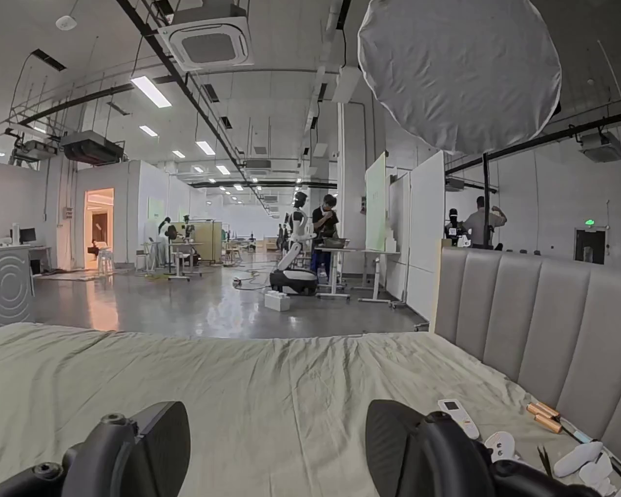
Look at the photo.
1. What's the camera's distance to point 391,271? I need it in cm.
404.9 cm
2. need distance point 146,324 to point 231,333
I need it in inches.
37.6 in
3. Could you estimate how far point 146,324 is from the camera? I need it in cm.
239.2 cm
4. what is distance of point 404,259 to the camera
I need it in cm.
351.3 cm
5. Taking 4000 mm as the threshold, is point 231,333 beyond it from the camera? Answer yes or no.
no
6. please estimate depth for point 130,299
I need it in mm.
3390 mm
